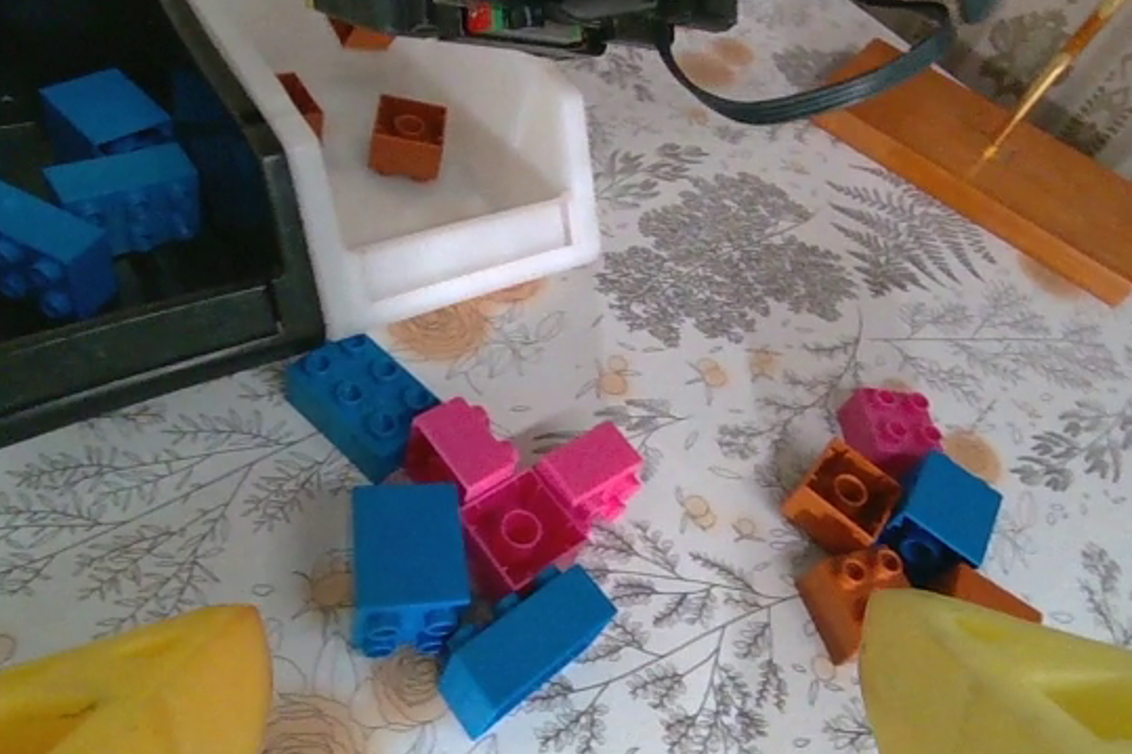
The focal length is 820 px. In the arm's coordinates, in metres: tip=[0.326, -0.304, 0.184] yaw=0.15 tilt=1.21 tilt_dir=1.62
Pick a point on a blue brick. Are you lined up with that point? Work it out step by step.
Blue brick: at (3, 234)
Where the gripper would land if lowered vertically: below the image
Gap right in the image ~ -0.156 m
Gap up in the image ~ 0.167 m
Image right, in the arm's axes = (cos(yaw), sin(yaw)) = (cos(0.15), sin(0.15)) = (0.989, 0.149)
Image up, in the arm's axes = (-sin(yaw), cos(yaw)) = (-0.149, 0.989)
Move = gap right * image right + gap up * image up = -0.156 * (0.989, 0.149) + 0.167 * (-0.149, 0.989) = (-0.179, 0.142) m
Goal = tip + move = (0.326, -0.304) + (-0.179, 0.142) = (0.147, -0.162) m
Distance to move = sqrt((-0.179)**2 + 0.142**2) = 0.228 m
Lined up (within 0.02 m)? 0.228 >= 0.02, so no
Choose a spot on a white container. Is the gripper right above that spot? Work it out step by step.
White container: at (400, 248)
Where the gripper would land if lowered vertically: below the image
Gap right in the image ~ -0.029 m
Gap up in the image ~ 0.182 m
Image right, in the arm's axes = (cos(yaw), sin(yaw)) = (cos(0.15), sin(0.15)) = (0.989, 0.149)
Image up, in the arm's axes = (-sin(yaw), cos(yaw)) = (-0.149, 0.989)
Move = gap right * image right + gap up * image up = -0.029 * (0.989, 0.149) + 0.182 * (-0.149, 0.989) = (-0.056, 0.176) m
Goal = tip + move = (0.326, -0.304) + (-0.056, 0.176) = (0.270, -0.128) m
Distance to move = sqrt((-0.056)**2 + 0.176**2) = 0.185 m
Lined up (within 0.02 m)? 0.185 >= 0.02, so no
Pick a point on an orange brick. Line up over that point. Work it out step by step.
Orange brick: at (839, 589)
Where the gripper would land if lowered vertically: below the image
Gap right in the image ~ 0.136 m
Gap up in the image ~ 0.088 m
Image right, in the arm's axes = (cos(yaw), sin(yaw)) = (cos(0.15), sin(0.15)) = (0.989, 0.149)
Image up, in the arm's axes = (-sin(yaw), cos(yaw)) = (-0.149, 0.989)
Move = gap right * image right + gap up * image up = 0.136 * (0.989, 0.149) + 0.088 * (-0.149, 0.989) = (0.121, 0.107) m
Goal = tip + move = (0.326, -0.304) + (0.121, 0.107) = (0.447, -0.197) m
Distance to move = sqrt(0.121**2 + 0.107**2) = 0.162 m
Lined up before moving (within 0.02 m)? 0.162 >= 0.02, so no
